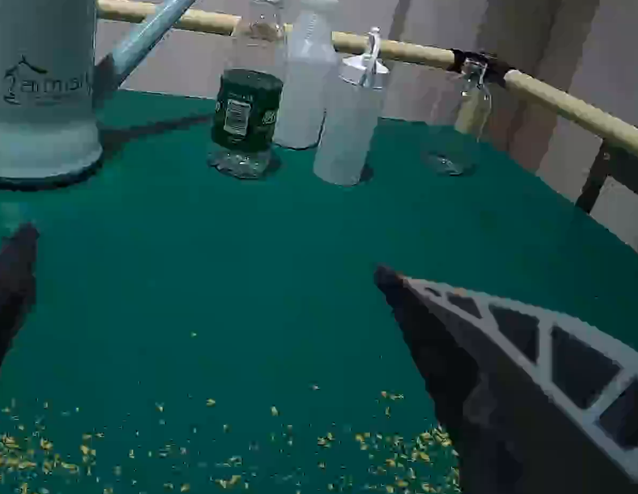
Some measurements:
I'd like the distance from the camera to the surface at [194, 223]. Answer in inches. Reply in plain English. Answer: The estimated depth of the surface at [194, 223] from the camera is 16.3in.
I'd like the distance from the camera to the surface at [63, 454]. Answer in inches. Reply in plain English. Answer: The estimated depth of the surface at [63, 454] from the camera is 8.9in.
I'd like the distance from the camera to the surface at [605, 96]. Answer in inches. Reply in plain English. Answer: The estimated depth of the surface at [605, 96] from the camera is 79.4in.
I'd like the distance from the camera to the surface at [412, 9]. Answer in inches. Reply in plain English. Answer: The estimated depth of the surface at [412, 9] from the camera is 69.5in.
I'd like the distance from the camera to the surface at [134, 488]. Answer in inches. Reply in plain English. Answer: The estimated depth of the surface at [134, 488] from the camera is 8.9in.
